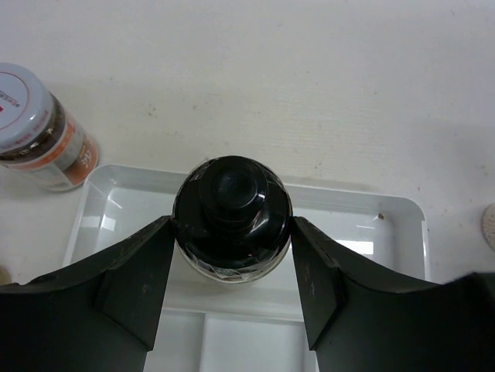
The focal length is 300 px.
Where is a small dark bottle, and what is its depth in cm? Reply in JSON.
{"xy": [233, 207], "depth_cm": 10.9}
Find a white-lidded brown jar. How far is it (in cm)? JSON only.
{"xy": [45, 145], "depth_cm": 20.7}
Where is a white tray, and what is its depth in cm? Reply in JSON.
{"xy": [213, 329], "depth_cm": 23.9}
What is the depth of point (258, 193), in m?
0.110
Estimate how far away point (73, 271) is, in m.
0.082
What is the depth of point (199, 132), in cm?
29.6
